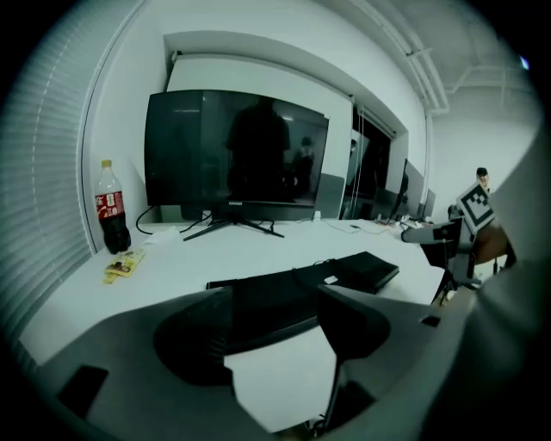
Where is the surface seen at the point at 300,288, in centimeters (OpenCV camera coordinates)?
(4.2, 11.3, 20.2)

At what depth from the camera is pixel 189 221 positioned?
0.495m

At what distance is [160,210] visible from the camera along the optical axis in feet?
1.895

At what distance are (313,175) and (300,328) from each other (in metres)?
0.465

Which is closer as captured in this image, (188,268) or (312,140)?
(188,268)

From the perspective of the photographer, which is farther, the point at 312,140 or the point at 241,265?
the point at 312,140

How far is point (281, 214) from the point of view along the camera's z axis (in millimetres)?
622

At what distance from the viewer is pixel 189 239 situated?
0.367m

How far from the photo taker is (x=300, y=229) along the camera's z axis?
553mm

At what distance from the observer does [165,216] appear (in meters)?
0.580

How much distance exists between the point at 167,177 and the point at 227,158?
0.204m

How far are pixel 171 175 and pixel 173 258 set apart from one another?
25.7cm

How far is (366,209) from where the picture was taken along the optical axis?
131.5 centimetres

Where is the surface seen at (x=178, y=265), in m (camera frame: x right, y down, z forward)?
(-0.221, 0.102, 0.251)

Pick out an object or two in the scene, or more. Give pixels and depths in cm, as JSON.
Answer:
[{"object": "keyboard", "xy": [349, 273], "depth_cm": 23.9}]

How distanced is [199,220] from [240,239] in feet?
0.766

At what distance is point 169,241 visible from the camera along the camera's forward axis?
338 mm

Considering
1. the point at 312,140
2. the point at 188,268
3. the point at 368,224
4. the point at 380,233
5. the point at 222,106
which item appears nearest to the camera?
the point at 188,268
